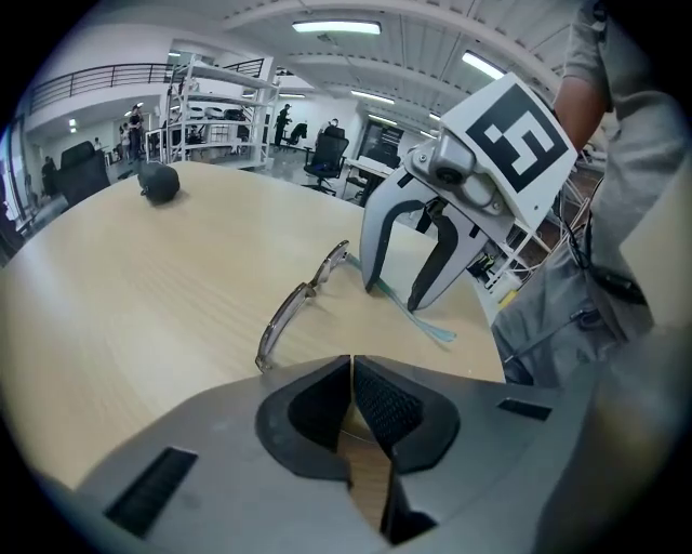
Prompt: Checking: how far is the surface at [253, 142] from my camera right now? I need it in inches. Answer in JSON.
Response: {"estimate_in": 111.9}

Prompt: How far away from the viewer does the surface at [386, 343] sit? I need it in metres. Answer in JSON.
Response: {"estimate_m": 0.137}

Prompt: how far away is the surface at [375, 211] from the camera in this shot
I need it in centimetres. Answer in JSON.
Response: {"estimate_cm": 14.6}

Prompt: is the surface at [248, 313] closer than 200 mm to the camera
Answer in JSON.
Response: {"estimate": true}

